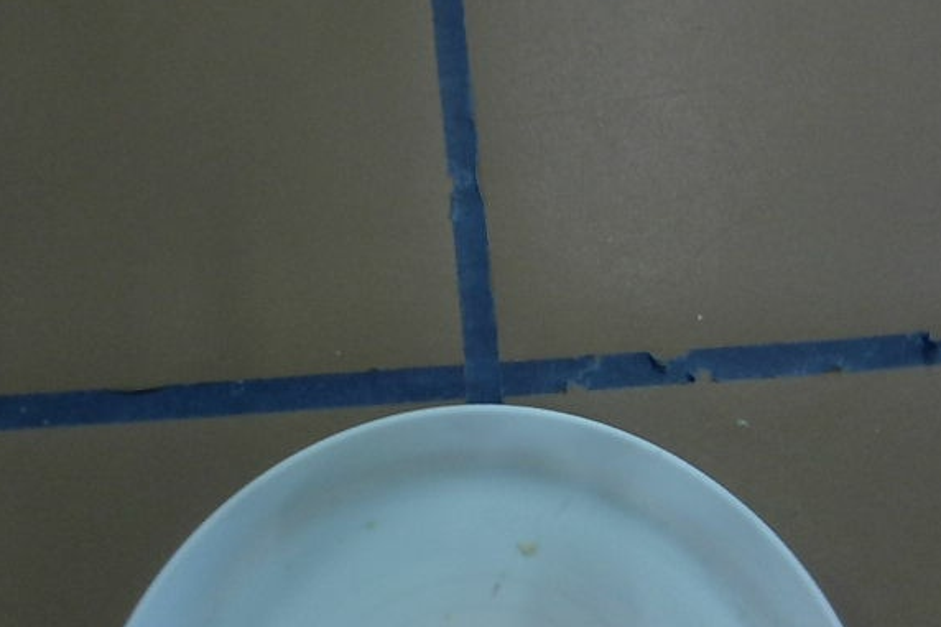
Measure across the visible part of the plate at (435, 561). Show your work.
True size: about 16.2 cm
Edge pixels: (150, 589), (816, 589)
Size in the image = 816 - 150 = 666 px
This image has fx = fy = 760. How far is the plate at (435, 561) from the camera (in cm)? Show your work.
Distance from the camera = focal length * true size / size in the image = 760 * 16.2 / 666 = 18.5 cm
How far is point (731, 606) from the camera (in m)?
0.196
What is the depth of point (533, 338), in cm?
21.7
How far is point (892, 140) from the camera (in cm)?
22.9
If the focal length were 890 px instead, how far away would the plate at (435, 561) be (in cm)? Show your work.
Distance from the camera = focal length * true size / size in the image = 890 * 16.2 / 666 = 21.6 cm
